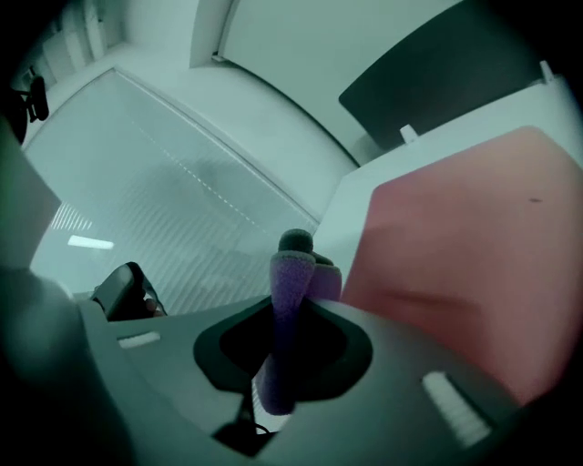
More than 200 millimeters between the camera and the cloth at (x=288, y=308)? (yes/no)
no
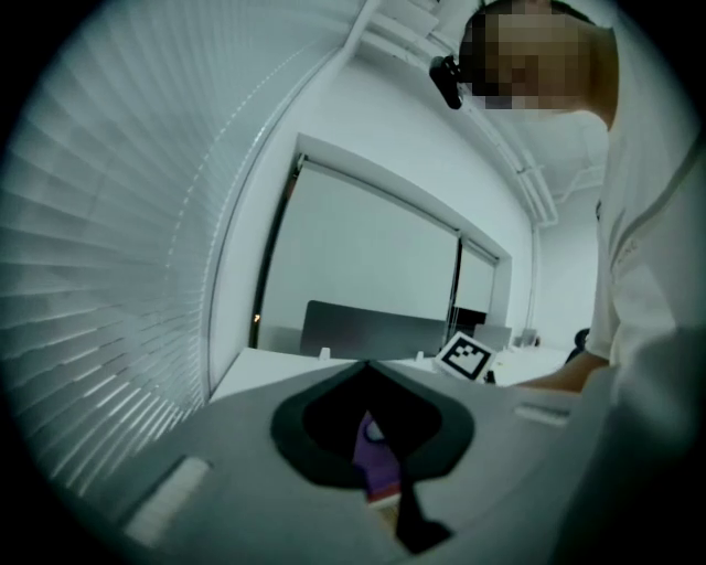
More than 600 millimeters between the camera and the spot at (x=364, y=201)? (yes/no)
yes
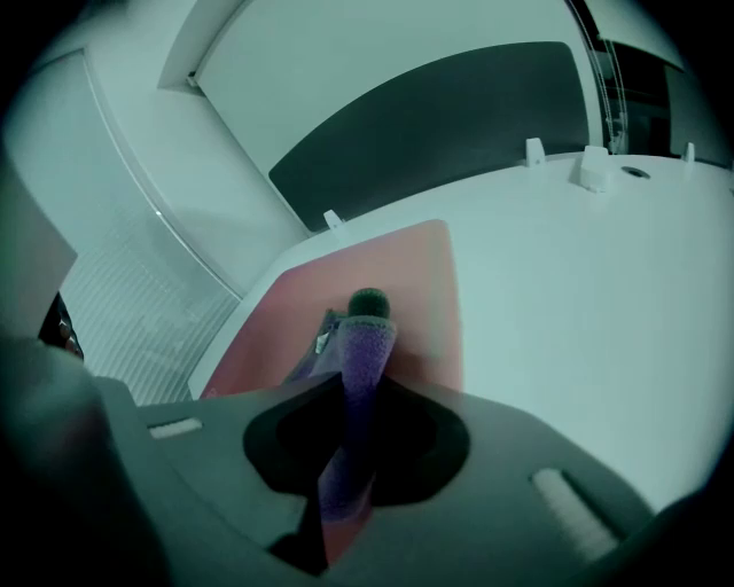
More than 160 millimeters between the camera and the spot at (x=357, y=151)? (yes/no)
yes
